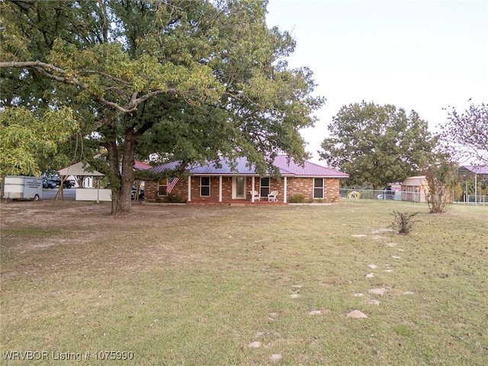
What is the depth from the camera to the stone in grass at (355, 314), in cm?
380.3
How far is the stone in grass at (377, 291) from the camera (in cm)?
464.8
